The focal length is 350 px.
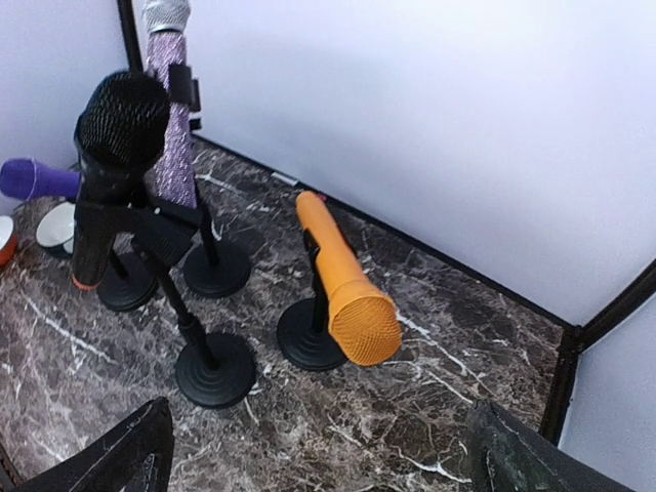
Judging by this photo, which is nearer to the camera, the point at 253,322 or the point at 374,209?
the point at 253,322

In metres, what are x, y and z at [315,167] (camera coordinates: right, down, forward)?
(-0.006, -0.157, 0.683)

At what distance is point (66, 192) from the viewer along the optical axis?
28.5 cm

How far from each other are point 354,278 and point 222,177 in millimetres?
517

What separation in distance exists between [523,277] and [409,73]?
391 millimetres

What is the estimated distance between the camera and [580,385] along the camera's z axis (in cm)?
45.2

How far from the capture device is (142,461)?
76mm

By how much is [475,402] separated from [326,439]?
0.215m

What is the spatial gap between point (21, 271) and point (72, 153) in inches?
15.32

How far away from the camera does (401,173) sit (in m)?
0.575

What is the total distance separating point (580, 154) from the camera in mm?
371

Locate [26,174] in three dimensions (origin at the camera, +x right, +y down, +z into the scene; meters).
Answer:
(-0.282, -0.070, 0.253)

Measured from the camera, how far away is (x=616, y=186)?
0.358 m

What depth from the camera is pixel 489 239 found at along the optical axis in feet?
1.794

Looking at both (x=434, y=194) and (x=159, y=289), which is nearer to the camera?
(x=159, y=289)

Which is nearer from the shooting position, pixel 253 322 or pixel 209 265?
pixel 253 322

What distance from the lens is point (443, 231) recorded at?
595 millimetres
